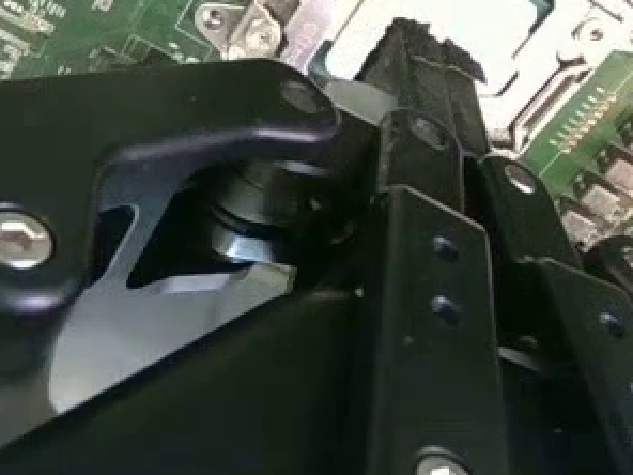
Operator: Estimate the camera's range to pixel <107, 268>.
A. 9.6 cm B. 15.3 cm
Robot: A
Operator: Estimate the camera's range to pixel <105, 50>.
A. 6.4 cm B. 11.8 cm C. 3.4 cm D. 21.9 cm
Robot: D
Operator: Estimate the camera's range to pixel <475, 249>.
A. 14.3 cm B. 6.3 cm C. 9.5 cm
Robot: C
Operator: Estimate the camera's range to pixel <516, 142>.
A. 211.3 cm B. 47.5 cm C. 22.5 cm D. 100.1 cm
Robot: C
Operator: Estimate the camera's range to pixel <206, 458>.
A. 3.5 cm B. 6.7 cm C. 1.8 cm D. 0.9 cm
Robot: B
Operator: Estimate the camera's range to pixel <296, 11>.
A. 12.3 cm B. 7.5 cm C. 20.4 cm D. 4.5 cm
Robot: C
